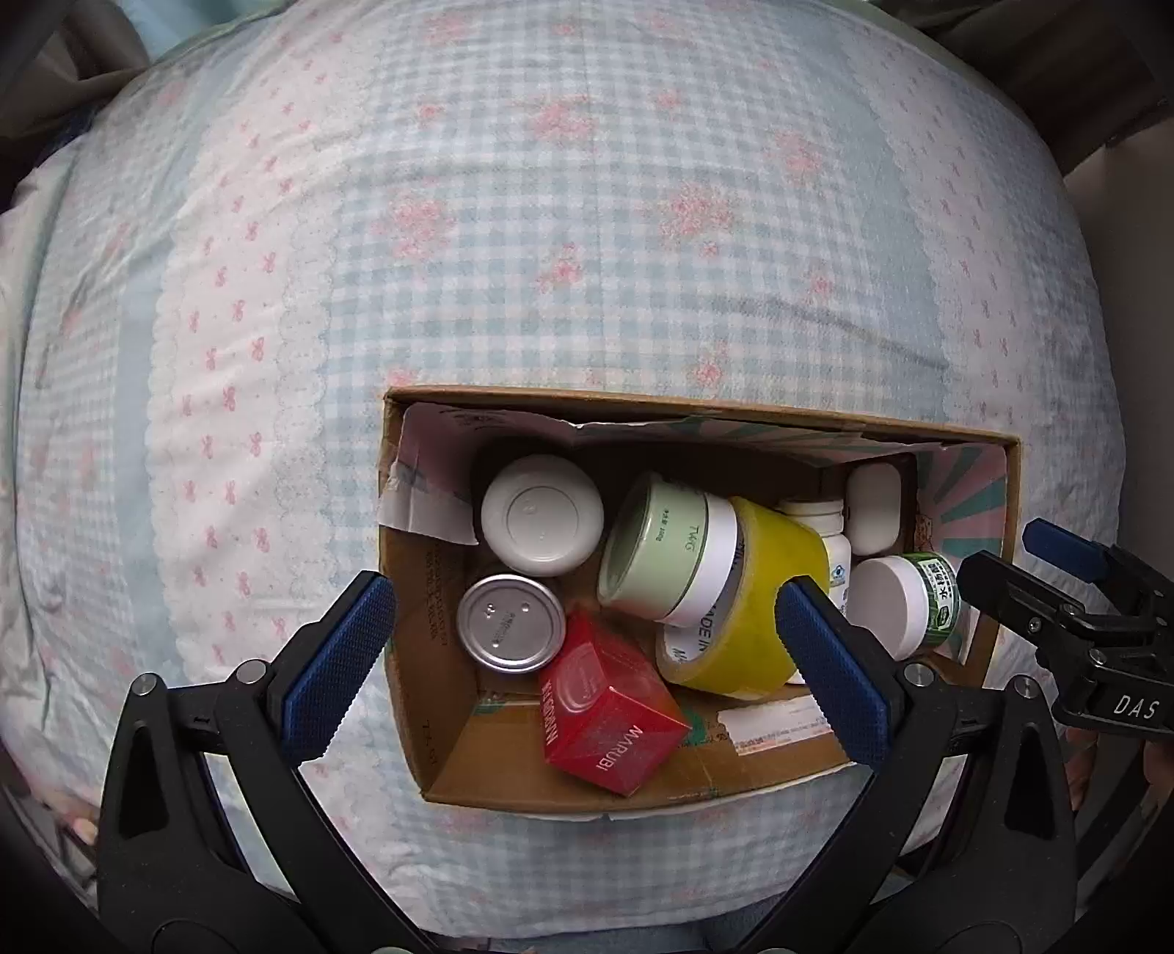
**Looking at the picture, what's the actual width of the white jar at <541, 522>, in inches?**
2.1 in

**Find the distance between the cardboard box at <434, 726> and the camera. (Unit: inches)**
6.3 in

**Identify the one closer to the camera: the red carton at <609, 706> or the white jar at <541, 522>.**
The red carton

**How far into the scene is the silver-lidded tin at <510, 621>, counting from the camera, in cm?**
19.9 cm

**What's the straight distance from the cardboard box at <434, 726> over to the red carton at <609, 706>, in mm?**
84 mm

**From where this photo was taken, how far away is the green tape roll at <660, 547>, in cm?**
17.8 cm

